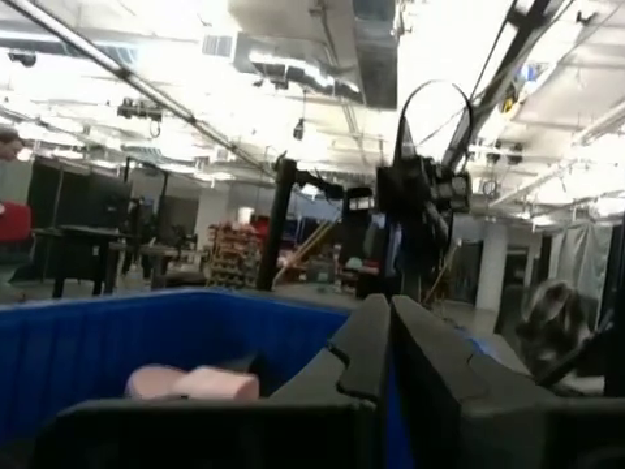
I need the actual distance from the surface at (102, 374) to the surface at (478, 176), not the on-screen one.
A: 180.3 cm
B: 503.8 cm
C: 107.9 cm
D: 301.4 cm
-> B
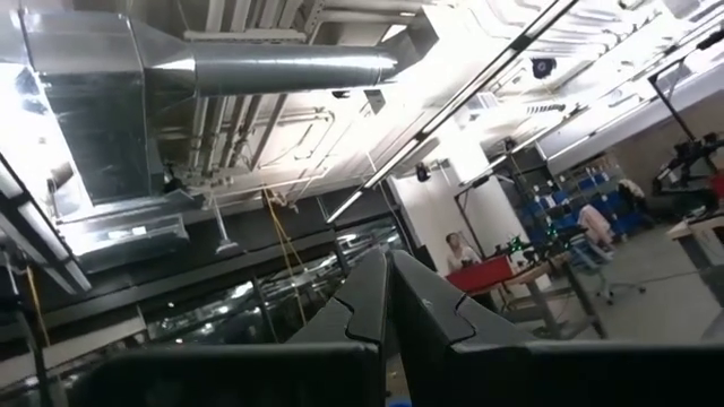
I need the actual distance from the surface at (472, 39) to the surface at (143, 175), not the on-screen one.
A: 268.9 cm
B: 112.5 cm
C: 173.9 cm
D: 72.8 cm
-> A
